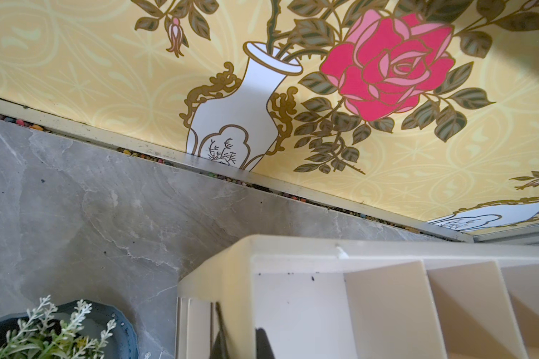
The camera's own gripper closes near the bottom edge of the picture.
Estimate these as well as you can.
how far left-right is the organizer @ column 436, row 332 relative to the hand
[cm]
Right 10.8 centimeters.

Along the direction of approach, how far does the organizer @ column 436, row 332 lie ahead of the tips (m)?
0.025 meters.

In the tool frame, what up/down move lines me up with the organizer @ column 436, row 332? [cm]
Down 2.7 centimeters.

